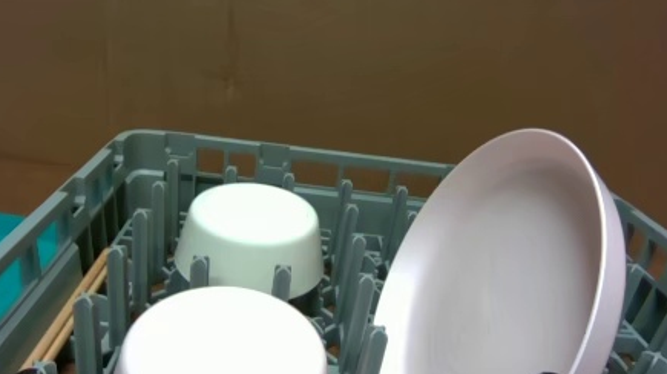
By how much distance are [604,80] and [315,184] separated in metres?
0.329

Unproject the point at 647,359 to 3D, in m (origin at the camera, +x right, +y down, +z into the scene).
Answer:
(0.177, 0.098, 0.291)

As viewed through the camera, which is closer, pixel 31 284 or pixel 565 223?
pixel 565 223

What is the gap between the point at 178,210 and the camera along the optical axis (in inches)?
18.58

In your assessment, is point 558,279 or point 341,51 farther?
point 341,51

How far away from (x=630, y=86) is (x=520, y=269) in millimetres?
402

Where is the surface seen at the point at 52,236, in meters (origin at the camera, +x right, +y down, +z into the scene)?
(-0.203, 0.036, 0.339)

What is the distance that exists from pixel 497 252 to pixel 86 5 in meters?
0.514

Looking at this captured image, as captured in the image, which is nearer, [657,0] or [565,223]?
[565,223]

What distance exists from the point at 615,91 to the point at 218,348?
1.711ft

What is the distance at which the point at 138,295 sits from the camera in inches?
14.30

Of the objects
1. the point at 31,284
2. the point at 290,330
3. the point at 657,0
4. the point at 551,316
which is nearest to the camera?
the point at 551,316

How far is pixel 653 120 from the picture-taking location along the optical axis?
576mm

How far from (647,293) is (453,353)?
0.247 m

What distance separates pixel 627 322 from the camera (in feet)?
1.464

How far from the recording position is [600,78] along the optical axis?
0.562 meters

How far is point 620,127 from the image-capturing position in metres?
0.580

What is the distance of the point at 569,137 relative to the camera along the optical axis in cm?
58.5

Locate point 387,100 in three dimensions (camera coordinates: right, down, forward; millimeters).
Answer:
(59, -97, 576)

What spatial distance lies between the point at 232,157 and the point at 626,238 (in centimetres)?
37.5

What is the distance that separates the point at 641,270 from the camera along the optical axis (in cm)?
44.1

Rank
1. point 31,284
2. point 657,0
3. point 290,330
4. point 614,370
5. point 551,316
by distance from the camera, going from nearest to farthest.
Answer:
point 551,316
point 290,330
point 31,284
point 614,370
point 657,0

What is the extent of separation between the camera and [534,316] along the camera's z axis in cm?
23.9
